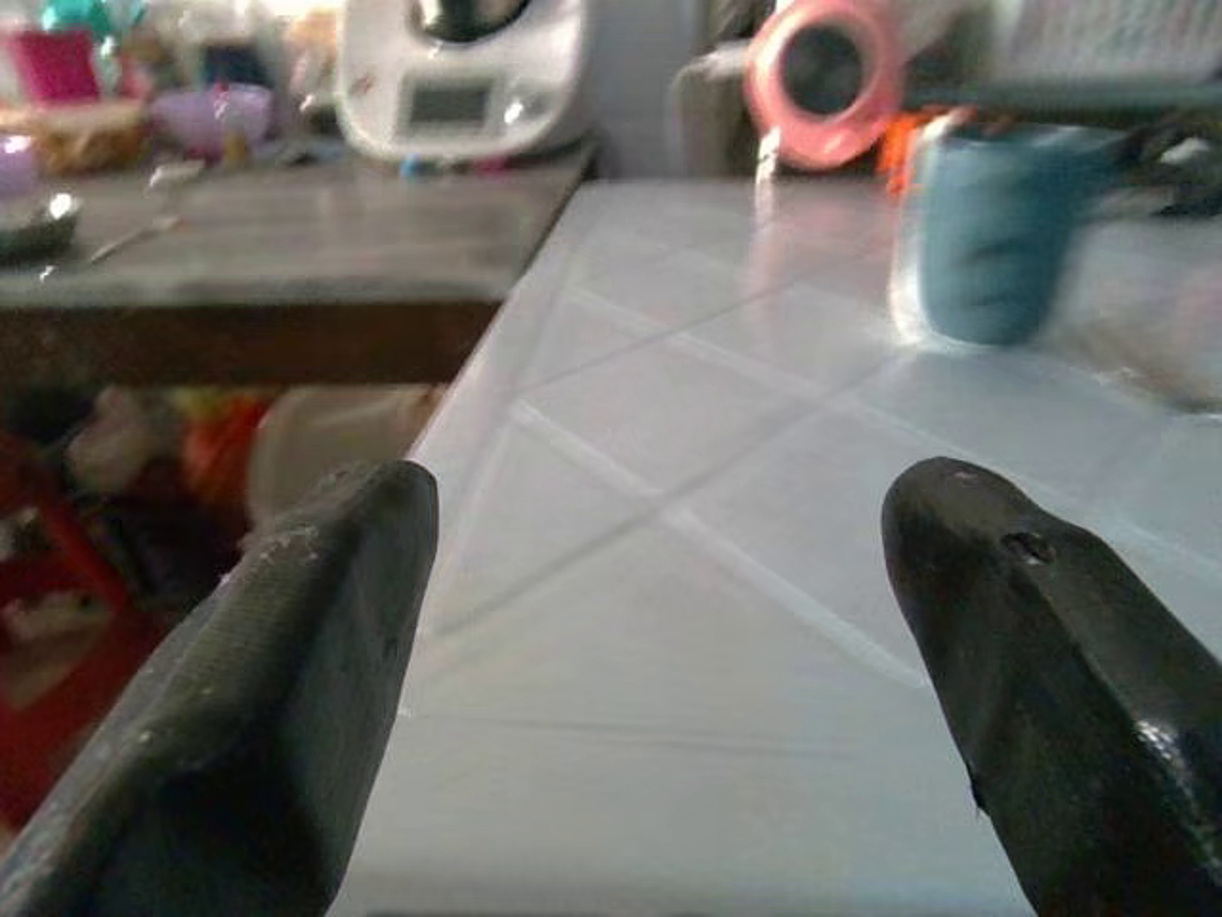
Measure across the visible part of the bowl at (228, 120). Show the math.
Actual size ~ 13.1 cm
Opposite edges: (160, 127), (270, 117)
Size in the image = sqrt((270 - 160)**2 + (127 - 117)**2) = 110 px
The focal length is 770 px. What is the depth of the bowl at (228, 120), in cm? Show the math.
Depth = focal length * actual size / size in the image = 770 * 13.1 / 110 = 91.7 cm
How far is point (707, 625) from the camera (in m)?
0.21
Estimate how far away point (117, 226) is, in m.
0.69
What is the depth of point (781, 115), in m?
0.73
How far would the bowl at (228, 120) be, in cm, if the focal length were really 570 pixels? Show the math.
Depth = focal length * actual size / size in the image = 570 * 13.1 / 110 = 67.9 cm
